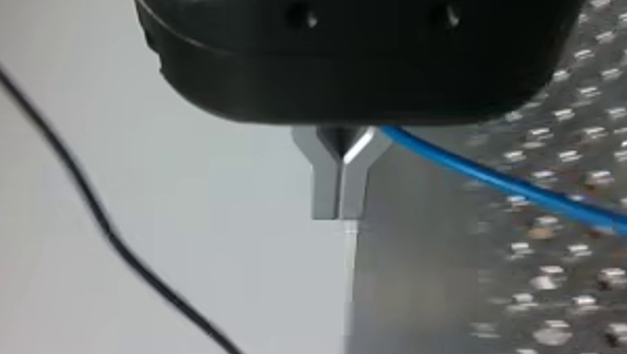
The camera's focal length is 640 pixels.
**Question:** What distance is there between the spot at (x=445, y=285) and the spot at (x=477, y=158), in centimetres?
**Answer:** Close to 5.7 centimetres.

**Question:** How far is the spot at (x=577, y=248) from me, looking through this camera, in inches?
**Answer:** Depth: 9.4 inches.

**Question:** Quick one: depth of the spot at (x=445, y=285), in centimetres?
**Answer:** 24.1 centimetres or so.

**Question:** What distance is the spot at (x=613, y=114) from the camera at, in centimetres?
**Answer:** Maybe 26.3 centimetres.

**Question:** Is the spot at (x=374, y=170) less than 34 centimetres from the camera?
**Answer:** Yes.

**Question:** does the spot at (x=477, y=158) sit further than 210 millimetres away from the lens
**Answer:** Yes.

